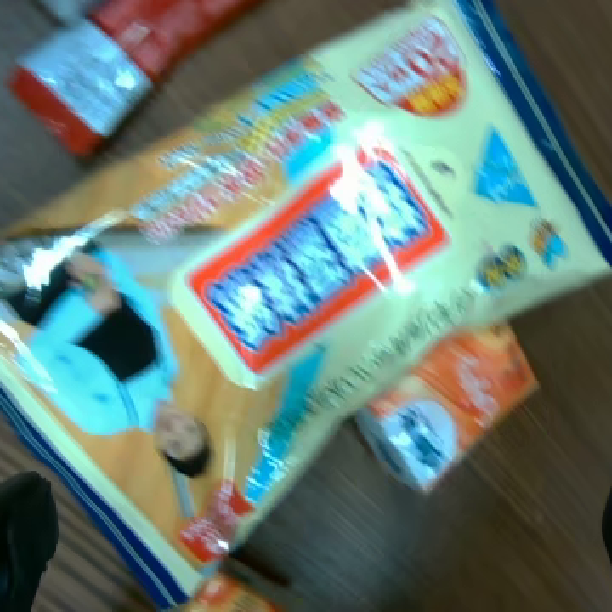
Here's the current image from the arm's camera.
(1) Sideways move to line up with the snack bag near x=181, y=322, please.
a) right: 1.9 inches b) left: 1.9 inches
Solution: b) left: 1.9 inches
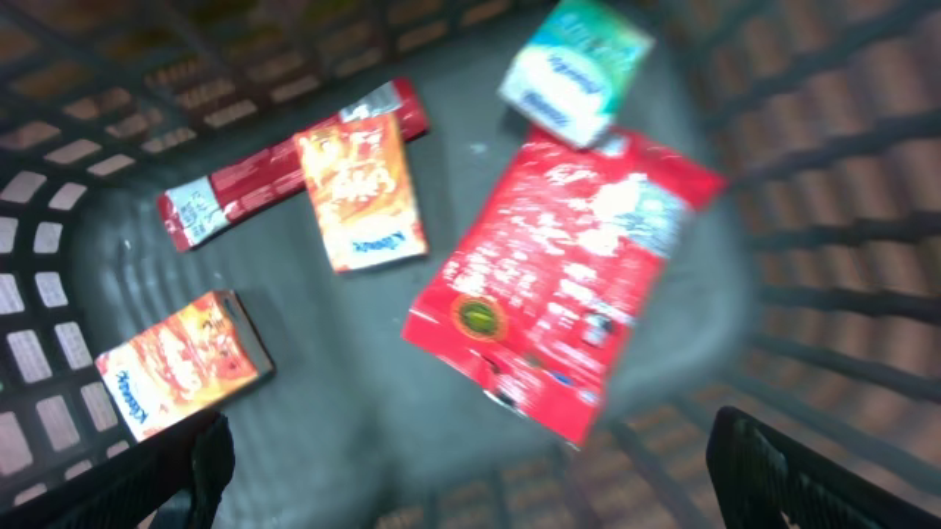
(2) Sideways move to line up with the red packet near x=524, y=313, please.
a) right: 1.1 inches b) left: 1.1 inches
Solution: a) right: 1.1 inches
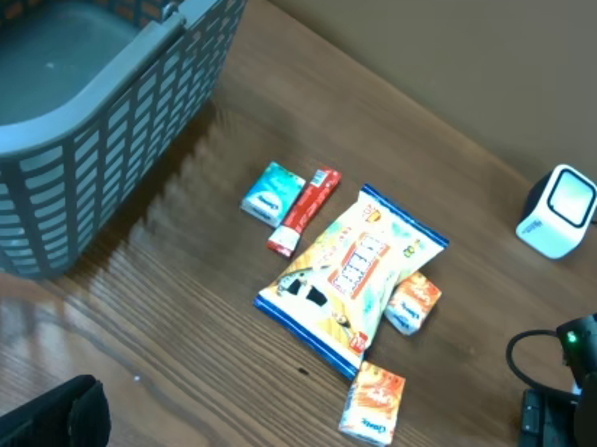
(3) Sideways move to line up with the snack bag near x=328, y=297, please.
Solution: left: 0.6 inches
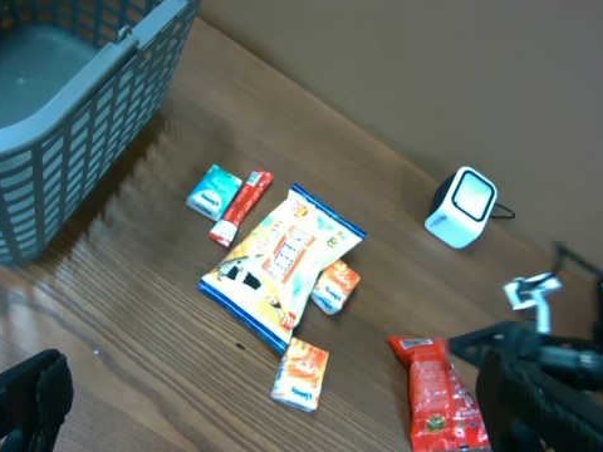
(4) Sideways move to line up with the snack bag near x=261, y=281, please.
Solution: left: 0.6 inches
